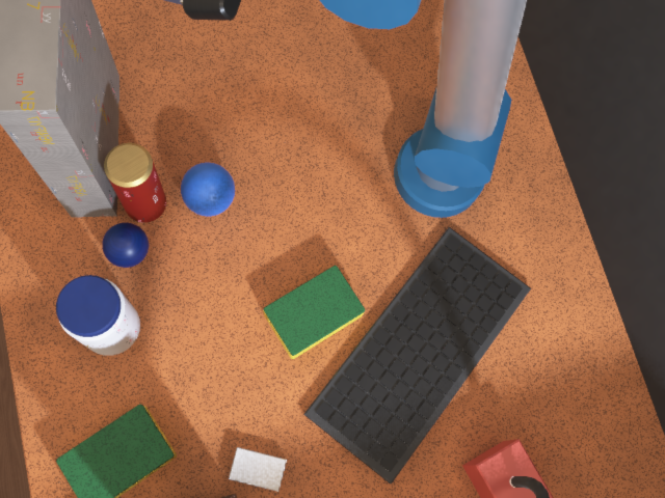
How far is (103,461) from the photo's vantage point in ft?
2.796

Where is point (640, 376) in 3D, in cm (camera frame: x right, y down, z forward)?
(38.8, 16.0, 96.7)

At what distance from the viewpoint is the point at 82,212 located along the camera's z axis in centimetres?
94.6

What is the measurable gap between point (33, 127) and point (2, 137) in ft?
1.013

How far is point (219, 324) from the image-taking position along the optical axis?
3.087 ft

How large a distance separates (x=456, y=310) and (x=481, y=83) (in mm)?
328

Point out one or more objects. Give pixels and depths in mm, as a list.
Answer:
- jar (98, 314): 801 mm
- can (135, 182): 843 mm
- ball (208, 189): 920 mm

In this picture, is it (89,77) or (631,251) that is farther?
(631,251)

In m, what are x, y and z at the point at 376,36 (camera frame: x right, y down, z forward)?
(0.062, -0.296, 1.071)

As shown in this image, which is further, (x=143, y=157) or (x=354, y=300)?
(x=354, y=300)

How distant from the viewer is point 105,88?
3.015ft

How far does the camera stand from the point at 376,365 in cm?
92.6

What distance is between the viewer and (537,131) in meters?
1.051

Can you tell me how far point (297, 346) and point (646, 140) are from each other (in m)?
0.456

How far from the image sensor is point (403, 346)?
938mm

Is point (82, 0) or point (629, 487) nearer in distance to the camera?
point (82, 0)

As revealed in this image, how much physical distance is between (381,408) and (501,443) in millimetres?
149

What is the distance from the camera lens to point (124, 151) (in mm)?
851
